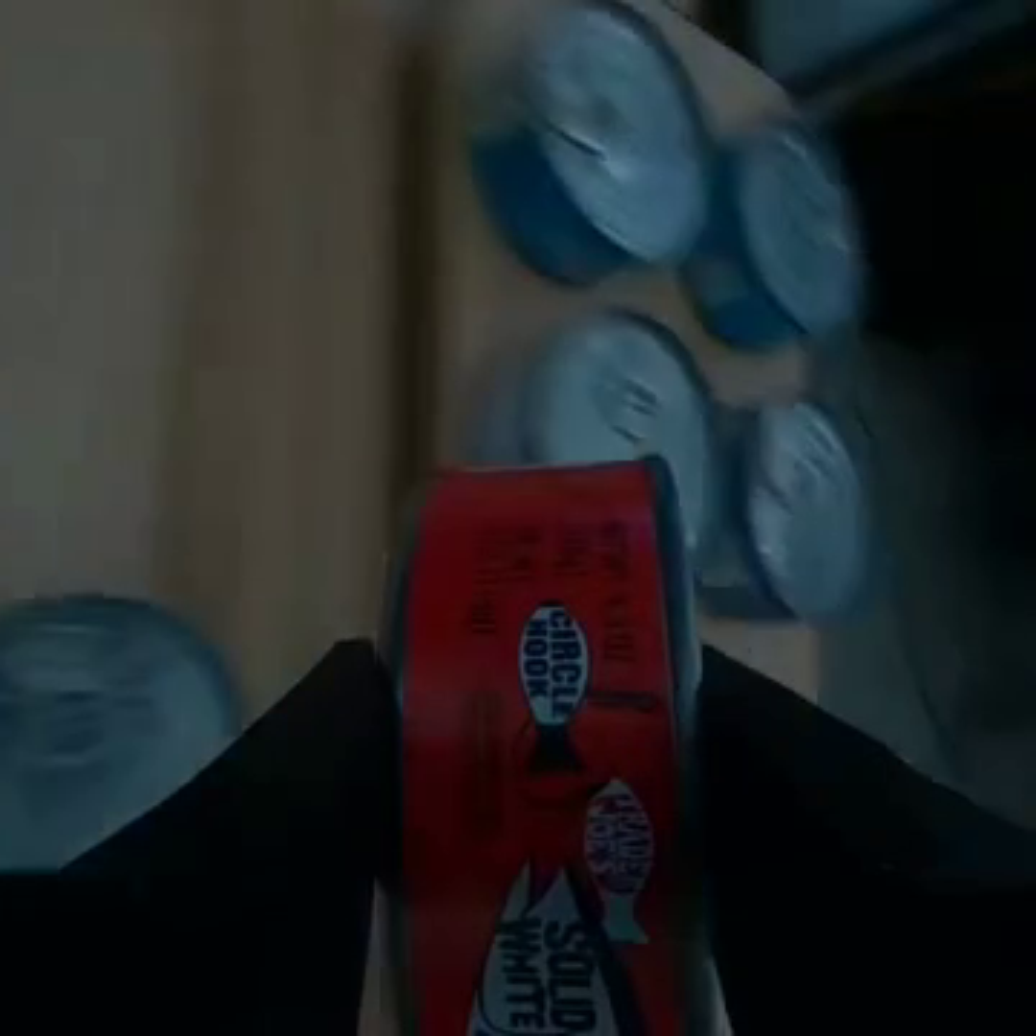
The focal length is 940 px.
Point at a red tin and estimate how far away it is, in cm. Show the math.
Position in the image: (542, 778)
Edge pixels: (400, 754), (685, 746)
Size in the image = sqrt((685 - 400)**2 + (754 - 746)**2) = 285 px
Real size ~ 2.6 cm
Depth = focal length * real size / size in the image = 940 * 2.6 / 285 = 8.6 cm
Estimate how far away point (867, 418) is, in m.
2.174
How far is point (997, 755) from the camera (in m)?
2.355
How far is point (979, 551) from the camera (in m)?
2.426
